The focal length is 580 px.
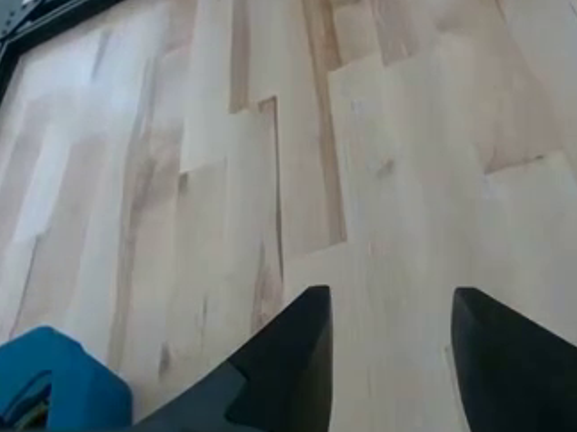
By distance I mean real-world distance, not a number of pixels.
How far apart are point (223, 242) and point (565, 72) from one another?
0.790ft

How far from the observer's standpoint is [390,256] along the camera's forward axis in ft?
1.053

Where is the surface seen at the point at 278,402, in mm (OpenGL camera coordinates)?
(-1, -21, -64)

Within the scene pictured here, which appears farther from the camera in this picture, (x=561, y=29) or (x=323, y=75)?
(x=323, y=75)

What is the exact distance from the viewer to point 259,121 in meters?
0.443

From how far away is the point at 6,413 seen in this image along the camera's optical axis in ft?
1.176

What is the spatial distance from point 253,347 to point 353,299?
0.798ft

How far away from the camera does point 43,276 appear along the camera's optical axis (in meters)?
0.469

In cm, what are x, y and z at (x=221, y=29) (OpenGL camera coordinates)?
(-6.1, 17.5, -54.5)

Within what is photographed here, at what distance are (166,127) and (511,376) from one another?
1.495ft

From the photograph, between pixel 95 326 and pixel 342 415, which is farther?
pixel 95 326

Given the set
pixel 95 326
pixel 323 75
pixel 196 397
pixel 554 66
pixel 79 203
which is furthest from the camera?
pixel 79 203

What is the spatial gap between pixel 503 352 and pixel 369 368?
22.2cm

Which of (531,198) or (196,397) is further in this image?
(531,198)

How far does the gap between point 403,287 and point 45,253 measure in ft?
1.025

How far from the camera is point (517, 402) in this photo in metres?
0.074

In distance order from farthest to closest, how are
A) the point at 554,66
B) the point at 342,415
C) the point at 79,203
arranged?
the point at 79,203 → the point at 554,66 → the point at 342,415

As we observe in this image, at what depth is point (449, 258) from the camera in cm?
30.1

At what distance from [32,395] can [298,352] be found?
12.78 inches

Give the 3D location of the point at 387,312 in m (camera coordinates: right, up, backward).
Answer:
(0.053, -0.051, -0.303)

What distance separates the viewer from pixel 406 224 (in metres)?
0.326

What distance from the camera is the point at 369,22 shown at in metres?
0.445

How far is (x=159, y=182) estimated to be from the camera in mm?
464
